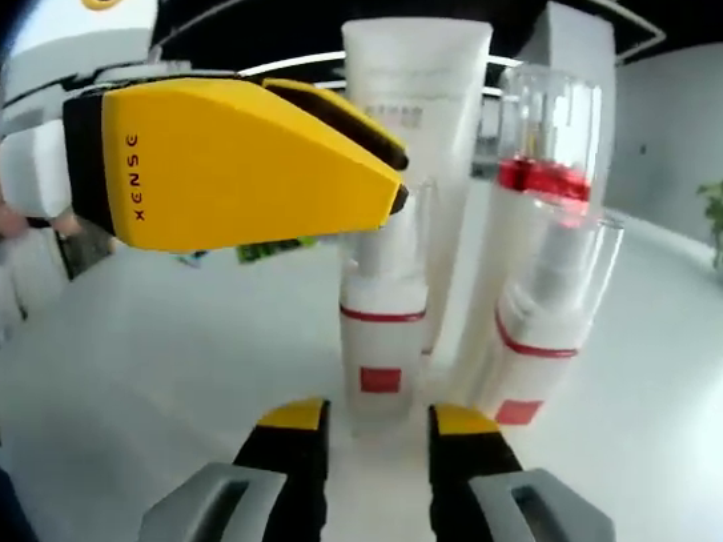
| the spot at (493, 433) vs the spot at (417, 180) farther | The spot at (417, 180). |
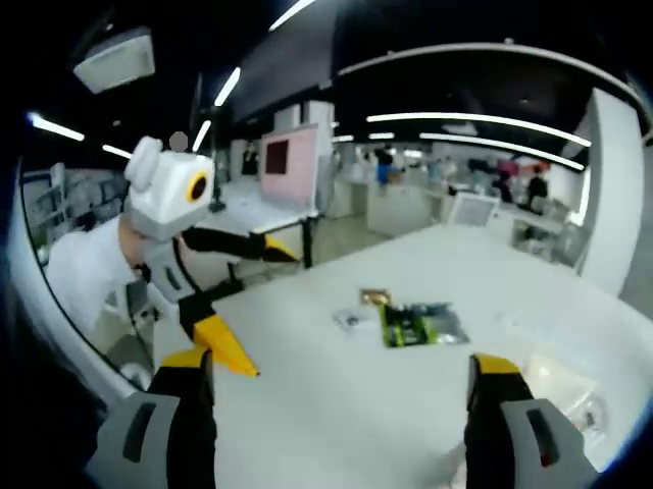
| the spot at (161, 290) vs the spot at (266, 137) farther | The spot at (266, 137). |
